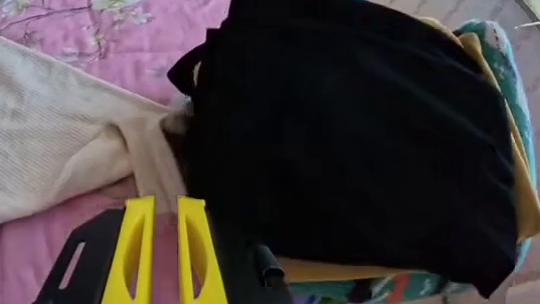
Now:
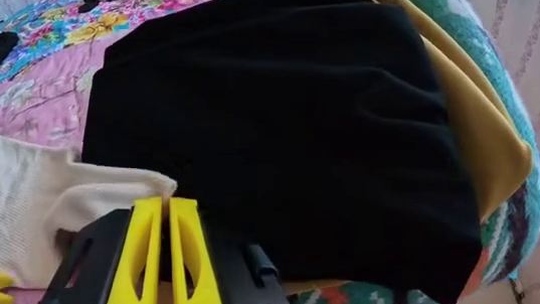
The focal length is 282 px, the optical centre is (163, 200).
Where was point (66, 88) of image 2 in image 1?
[78, 3]
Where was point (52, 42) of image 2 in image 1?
out of view
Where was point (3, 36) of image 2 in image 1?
out of view
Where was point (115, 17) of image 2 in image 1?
out of view
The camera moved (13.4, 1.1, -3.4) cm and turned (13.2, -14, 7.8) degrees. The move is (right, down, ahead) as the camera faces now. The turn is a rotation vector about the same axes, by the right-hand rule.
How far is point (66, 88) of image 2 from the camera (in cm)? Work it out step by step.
Match in image 1: (78, 3)
Lens distortion: too large to triangulate
Depth by eye ~ 57.3 cm
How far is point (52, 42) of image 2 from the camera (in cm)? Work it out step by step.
Match in image 1: out of view, so can't triangulate
Depth by eye ~ 81.1 cm
